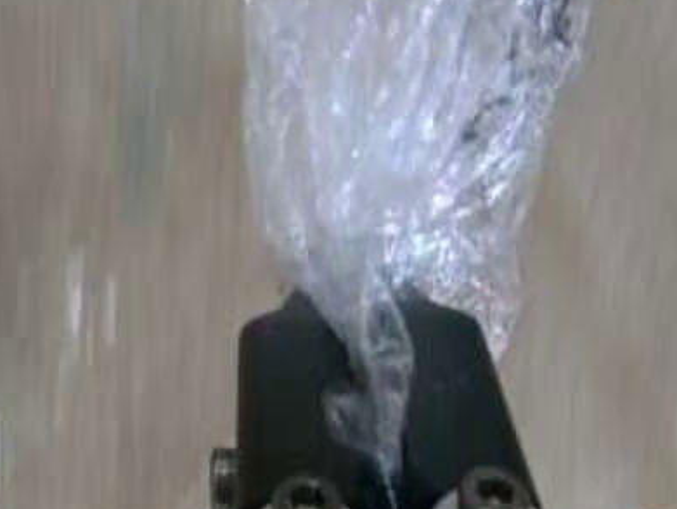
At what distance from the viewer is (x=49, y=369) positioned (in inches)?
11.50

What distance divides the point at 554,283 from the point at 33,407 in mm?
318

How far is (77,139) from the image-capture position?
317 mm

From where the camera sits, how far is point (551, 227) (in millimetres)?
513

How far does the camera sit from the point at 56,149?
31.0cm

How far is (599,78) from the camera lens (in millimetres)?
584

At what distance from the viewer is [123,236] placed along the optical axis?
32.2 cm

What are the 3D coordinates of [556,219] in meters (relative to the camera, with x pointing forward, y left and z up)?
(0.518, -0.128, 0.015)

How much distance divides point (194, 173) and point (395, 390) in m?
0.25

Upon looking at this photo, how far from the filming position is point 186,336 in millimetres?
332

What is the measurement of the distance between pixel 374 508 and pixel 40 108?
24.5cm

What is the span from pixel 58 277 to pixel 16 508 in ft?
0.21

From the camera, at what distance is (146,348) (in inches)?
12.58

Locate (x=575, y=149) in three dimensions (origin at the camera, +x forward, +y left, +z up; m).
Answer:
(0.545, -0.146, 0.049)

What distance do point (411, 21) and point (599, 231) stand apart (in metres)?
0.45

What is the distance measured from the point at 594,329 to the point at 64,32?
34.2 centimetres

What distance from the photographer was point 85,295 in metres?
0.31

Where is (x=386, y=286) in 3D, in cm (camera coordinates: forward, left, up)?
(11.9, -0.6, -0.3)
